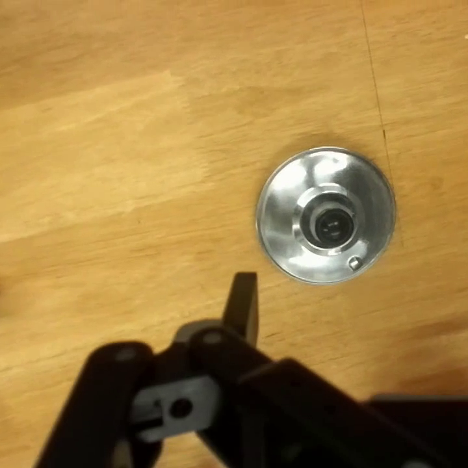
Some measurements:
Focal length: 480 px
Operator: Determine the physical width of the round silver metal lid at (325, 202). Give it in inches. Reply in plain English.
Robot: It's about 3.6 inches across.
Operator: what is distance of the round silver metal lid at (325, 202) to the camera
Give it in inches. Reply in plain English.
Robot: Close to 11.8 inches.
